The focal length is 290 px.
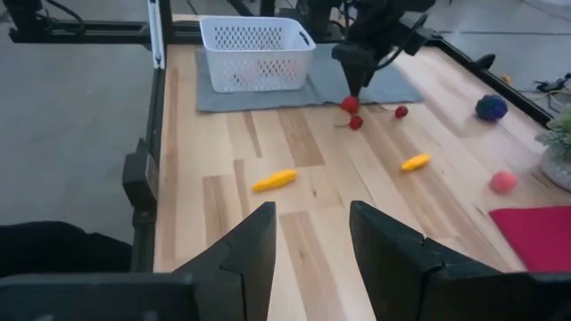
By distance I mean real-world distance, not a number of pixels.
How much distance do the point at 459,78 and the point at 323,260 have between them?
0.61 metres

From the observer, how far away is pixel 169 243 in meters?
0.31

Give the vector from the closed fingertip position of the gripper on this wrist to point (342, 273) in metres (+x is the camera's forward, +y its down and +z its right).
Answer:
(0.203, 0.102, 0.050)

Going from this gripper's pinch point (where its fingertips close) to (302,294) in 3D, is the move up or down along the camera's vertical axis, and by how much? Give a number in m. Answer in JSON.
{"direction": "down", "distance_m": 0.115}

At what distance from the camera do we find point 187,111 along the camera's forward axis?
47.7cm

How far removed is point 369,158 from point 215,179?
0.23 m

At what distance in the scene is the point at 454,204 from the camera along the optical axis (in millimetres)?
403

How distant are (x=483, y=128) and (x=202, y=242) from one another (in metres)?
0.54

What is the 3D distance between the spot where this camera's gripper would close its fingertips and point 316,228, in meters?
0.25

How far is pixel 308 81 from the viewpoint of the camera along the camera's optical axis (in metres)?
0.58

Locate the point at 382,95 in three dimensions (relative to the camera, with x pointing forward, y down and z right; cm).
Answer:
(58.1, -13.4, 19.3)

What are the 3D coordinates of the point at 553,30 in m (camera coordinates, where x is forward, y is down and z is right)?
(3.992, -1.834, 3.719)

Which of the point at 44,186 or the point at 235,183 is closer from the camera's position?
the point at 235,183

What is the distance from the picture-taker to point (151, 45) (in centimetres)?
61.3

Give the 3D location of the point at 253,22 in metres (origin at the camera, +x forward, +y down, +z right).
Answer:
(0.574, -0.279, -0.066)

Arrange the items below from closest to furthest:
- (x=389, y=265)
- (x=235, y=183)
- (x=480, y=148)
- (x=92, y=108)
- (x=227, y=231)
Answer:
(x=389, y=265)
(x=227, y=231)
(x=235, y=183)
(x=480, y=148)
(x=92, y=108)

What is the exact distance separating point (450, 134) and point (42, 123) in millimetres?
1912

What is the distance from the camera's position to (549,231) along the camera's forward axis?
1.247 feet

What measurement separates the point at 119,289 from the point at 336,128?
474 millimetres

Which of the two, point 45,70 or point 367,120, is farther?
point 45,70

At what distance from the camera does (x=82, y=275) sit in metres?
0.04

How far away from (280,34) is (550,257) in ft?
1.87

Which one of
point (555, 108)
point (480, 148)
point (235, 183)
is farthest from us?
point (555, 108)

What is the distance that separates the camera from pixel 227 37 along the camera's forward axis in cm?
57.6

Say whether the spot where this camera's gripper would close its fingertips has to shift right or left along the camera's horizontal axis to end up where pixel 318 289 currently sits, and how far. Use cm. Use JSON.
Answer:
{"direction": "right", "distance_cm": 2.2}

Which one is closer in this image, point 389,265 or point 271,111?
point 389,265

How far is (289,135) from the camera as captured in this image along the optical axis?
46.4 centimetres
